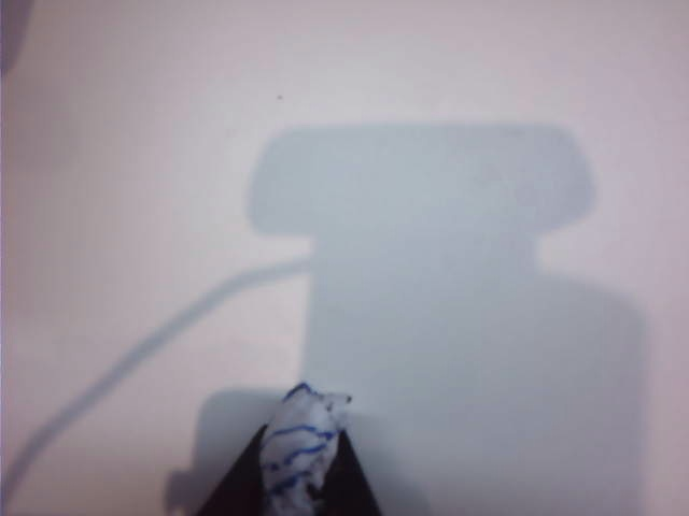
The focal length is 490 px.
The vector from the surface at (x=230, y=108) to the surface at (x=343, y=189) has a length of 0.037 m.
The surface at (x=242, y=147) lies at roughly 0.127 m from the camera.
Seen from the camera, the surface at (x=343, y=189) lies at a depth of 0.124 m.
In camera coordinates, the surface at (x=230, y=108) has a depth of 0.129 m.
In this image, the depth of the surface at (x=598, y=444) is roughly 0.112 m.
In camera coordinates, the surface at (x=383, y=427) has a depth of 0.115 m.
The camera is separated from the surface at (x=410, y=452) by 0.114 m.
